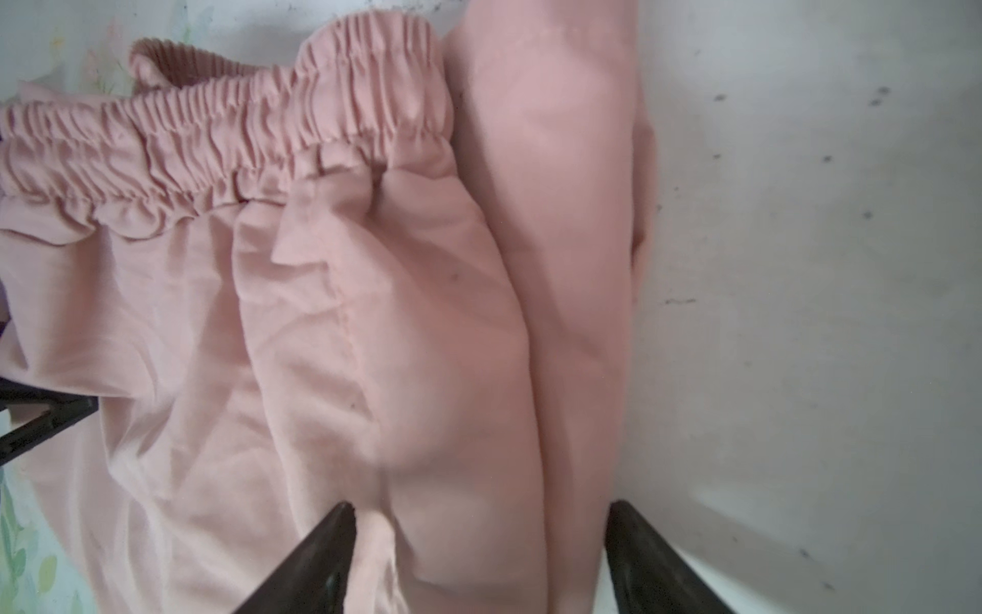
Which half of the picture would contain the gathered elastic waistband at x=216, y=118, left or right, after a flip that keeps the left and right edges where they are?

left

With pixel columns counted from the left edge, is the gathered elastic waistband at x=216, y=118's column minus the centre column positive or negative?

negative

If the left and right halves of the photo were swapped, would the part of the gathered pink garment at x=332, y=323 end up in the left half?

no

